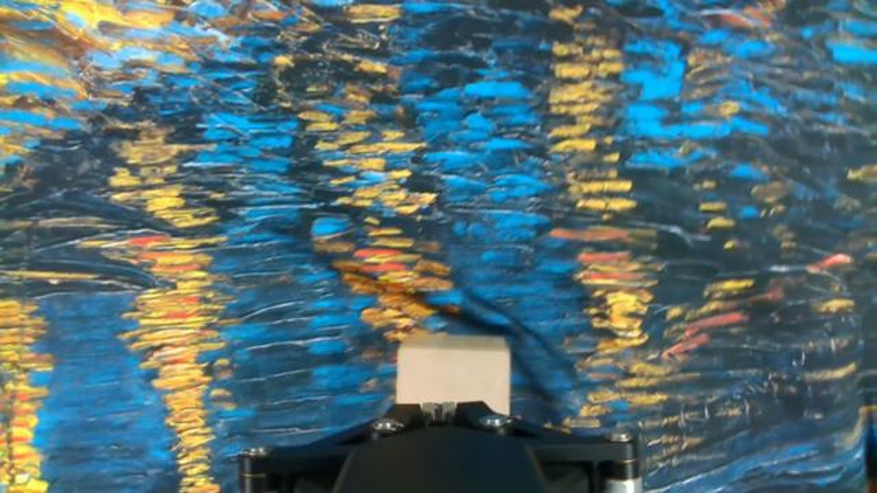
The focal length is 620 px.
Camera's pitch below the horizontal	88 degrees
